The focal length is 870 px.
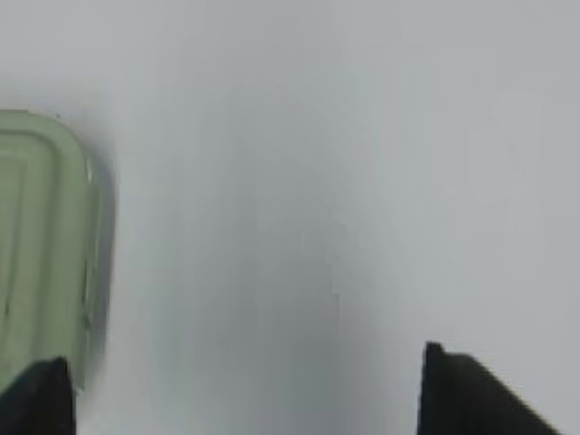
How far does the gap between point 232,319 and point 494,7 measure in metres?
0.22

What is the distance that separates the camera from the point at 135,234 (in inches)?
15.41

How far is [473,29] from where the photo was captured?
451mm

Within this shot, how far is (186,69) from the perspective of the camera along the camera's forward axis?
0.43 meters

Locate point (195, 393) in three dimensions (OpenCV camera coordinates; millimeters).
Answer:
(-40, 75, 367)

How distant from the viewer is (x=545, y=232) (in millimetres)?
412

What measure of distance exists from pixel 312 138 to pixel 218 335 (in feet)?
0.35

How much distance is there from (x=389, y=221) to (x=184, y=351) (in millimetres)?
113

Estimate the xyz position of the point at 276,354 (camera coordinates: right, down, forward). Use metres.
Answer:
(-0.006, 0.060, 0.377)

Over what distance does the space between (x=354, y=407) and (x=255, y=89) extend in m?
0.16

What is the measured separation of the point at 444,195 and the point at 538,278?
0.06 m

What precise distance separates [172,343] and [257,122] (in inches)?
4.55

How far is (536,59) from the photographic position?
1.470 ft

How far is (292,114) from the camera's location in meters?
0.42

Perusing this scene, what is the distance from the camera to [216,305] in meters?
0.38

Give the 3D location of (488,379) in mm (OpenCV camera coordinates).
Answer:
(25, 20, 110)

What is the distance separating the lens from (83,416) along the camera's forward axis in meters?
0.36

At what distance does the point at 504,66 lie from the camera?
445mm
